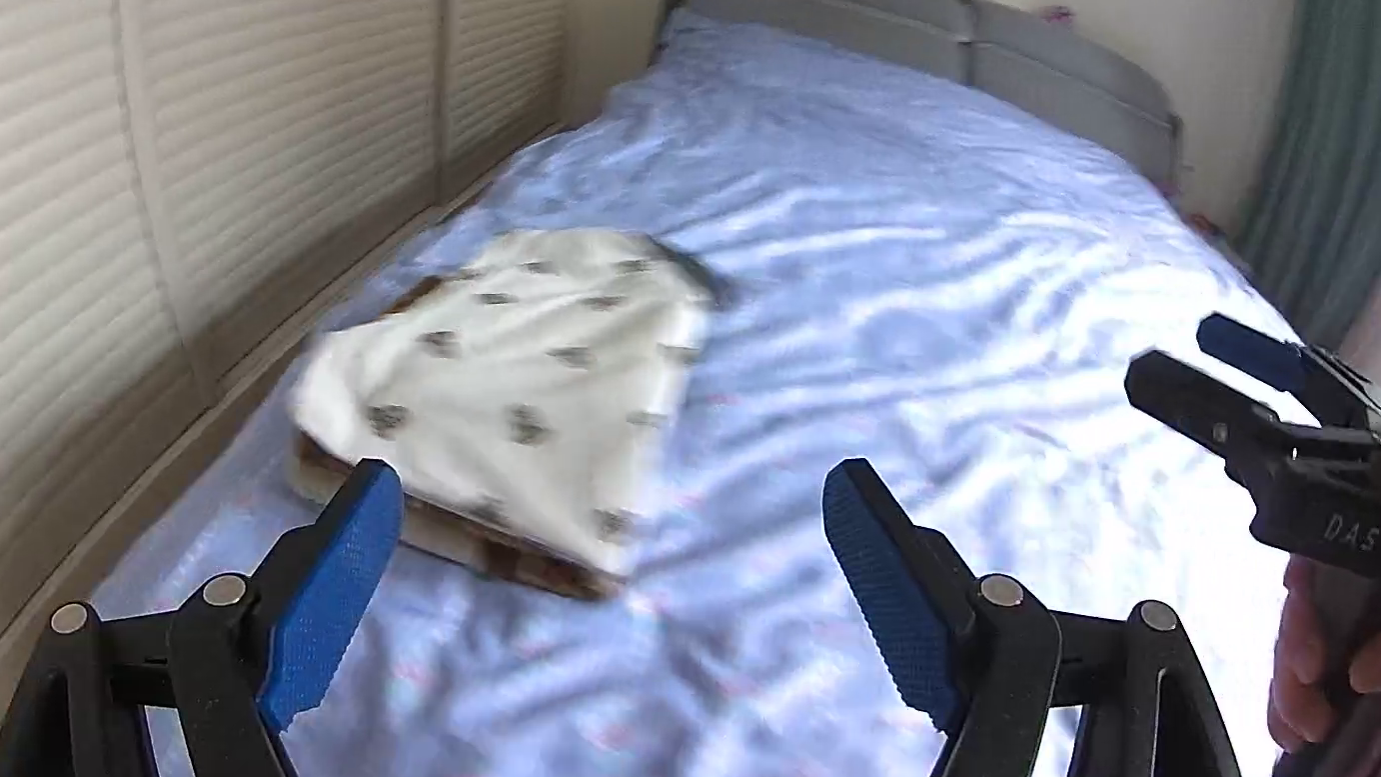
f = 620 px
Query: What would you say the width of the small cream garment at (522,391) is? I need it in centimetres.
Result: About 15.9 cm, judging by the image.
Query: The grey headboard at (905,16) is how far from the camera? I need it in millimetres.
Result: I'd estimate 1596 mm.
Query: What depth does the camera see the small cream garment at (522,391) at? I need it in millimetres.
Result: Depth: 300 mm.
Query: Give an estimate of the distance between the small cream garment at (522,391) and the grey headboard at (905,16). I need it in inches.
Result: Around 73.1 in, point to point.
